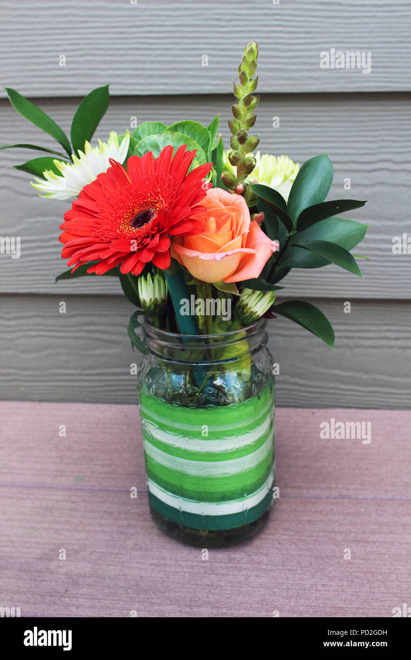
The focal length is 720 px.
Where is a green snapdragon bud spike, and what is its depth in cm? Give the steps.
Position in the image: (245, 121)
Edge pixels: (248, 205), (250, 42)
Size in pixels = √((250 − 248)² + (205 − 42)²) = 163 px
True size ≈ 9.4 cm
Distance from the camera = focal length × true size ÷ size in pixels = 720 × 9.4 ÷ 163 = 41.5 cm
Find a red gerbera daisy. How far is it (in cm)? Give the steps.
Position in the image: (135, 212)
Edge pixels: (64, 258), (210, 163)
Size in pixels = √((210 − 64)² + (258 − 163)²) = 174 px
True size ≈ 9.7 cm
Distance from the camera = focal length × true size ÷ size in pixels = 720 × 9.7 ÷ 174 = 40.1 cm
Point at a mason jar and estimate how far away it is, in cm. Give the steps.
Position in the image: (208, 433)
Edge pixels: (204, 336), (212, 546)
Size in pixels = √((212 − 204)² + (546 − 336)²) = 210 px
True size ≈ 14.4 cm
Distance from the camera = focal length × true size ÷ size in pixels = 720 × 14.4 ÷ 210 = 49.4 cm
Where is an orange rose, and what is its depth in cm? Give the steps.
Position in the image: (225, 241)
Edge pixels: (185, 266), (256, 222)
Size in pixels = √((256 − 185)² + (266 − 222)²) = 84 px
True size ≈ 4.8 cm
Distance from the camera = focal length × true size ÷ size in pixels = 720 × 4.8 ÷ 84 = 41.1 cm
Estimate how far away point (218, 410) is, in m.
0.479
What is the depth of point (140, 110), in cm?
61.0
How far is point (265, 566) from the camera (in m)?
0.501
